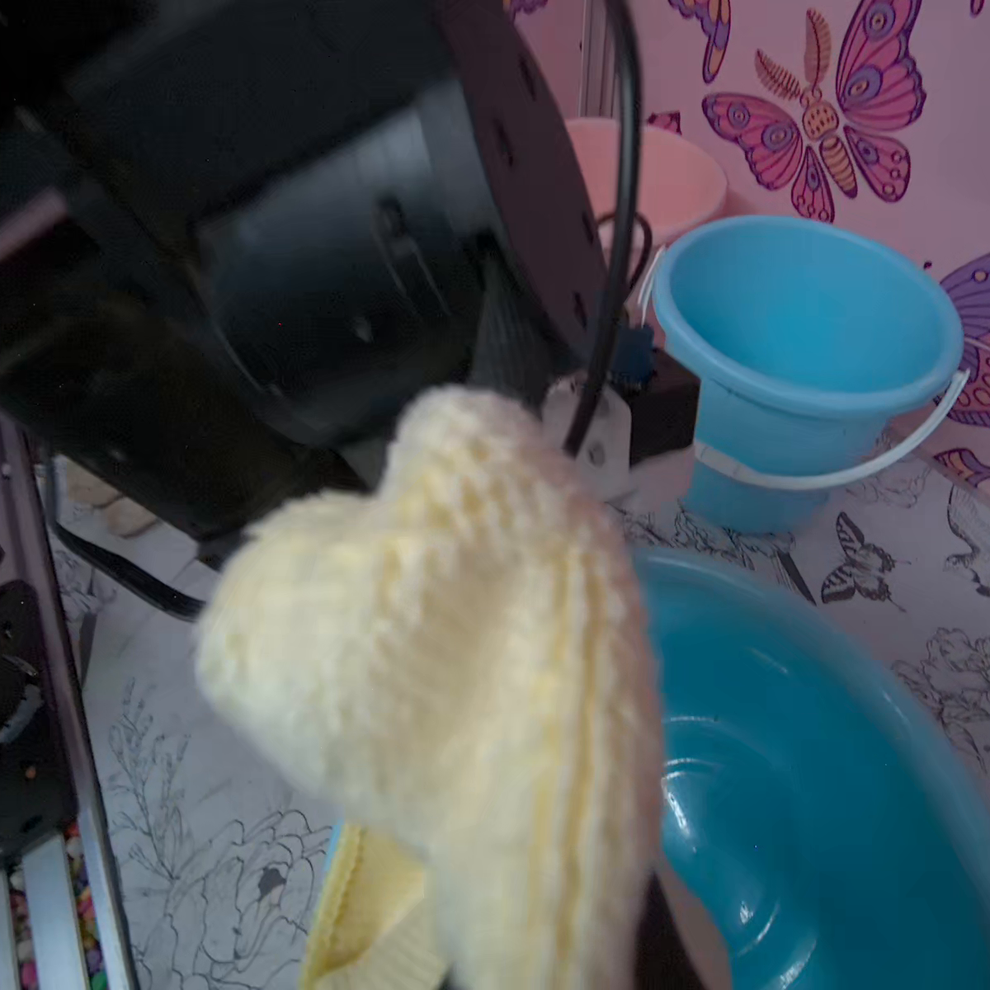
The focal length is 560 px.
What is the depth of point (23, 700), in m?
0.380
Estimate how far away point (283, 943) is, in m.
0.323
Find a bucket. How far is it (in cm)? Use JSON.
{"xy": [809, 324], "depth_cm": 49.0}
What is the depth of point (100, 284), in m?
0.096
